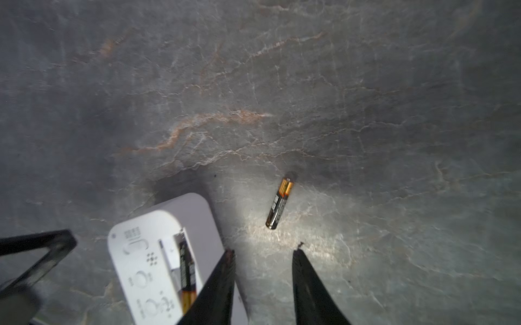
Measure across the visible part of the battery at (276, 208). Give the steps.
True size ~ 4.4 cm
Edge pixels: (269, 228), (289, 178)
Size in the image = sqrt((289 - 269)**2 + (228 - 178)**2) = 54 px
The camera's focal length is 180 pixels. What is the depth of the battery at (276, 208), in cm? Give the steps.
Distance from the camera = focal length * true size / size in the image = 180 * 4.4 / 54 = 14.7 cm
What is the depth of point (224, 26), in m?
0.158
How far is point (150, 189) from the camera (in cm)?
19.2
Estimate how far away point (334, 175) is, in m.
0.150
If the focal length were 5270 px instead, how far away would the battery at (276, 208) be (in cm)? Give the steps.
Distance from the camera = focal length * true size / size in the image = 5270 * 4.4 / 54 = 429.4 cm
